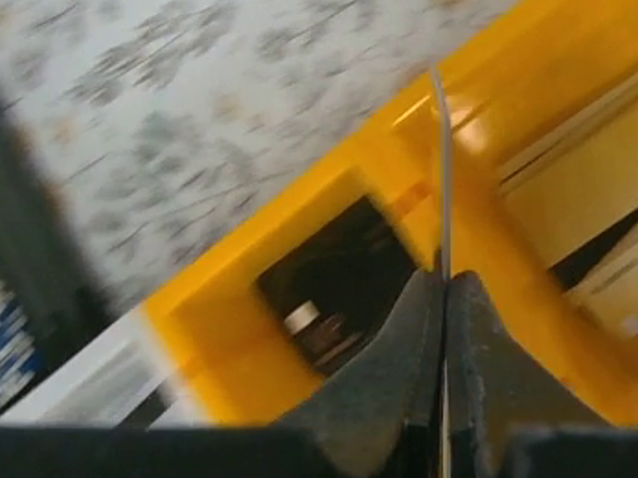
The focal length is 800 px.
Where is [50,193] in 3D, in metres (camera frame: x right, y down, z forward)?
(-0.141, -0.025, 0.453)

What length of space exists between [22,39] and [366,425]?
43.2 centimetres

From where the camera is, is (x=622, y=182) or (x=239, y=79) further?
(x=239, y=79)

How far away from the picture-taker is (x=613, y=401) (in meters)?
0.316

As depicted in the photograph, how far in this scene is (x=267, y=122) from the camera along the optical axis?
40.4 centimetres

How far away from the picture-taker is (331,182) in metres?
0.311

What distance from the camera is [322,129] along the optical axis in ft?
1.289

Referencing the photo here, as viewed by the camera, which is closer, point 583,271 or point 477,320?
point 477,320

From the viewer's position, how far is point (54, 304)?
408mm

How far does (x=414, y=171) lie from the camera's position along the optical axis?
0.965 feet

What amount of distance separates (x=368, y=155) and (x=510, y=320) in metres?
0.082

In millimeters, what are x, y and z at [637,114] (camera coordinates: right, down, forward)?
(138, -54, 327)

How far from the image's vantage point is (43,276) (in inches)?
16.22

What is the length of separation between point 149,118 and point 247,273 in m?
0.125

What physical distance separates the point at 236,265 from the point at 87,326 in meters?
0.117

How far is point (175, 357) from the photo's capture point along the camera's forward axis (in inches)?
13.32

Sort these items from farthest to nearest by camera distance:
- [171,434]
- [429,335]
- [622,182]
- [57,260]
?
[57,260], [622,182], [429,335], [171,434]

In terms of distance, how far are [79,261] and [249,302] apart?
4.43 inches

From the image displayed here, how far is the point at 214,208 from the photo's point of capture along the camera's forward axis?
0.419 m

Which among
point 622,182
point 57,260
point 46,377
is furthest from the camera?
point 57,260

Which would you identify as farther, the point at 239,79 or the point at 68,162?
the point at 68,162

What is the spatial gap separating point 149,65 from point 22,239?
0.350ft

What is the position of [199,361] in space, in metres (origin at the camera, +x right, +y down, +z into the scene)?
(-0.046, 0.049, 0.337)
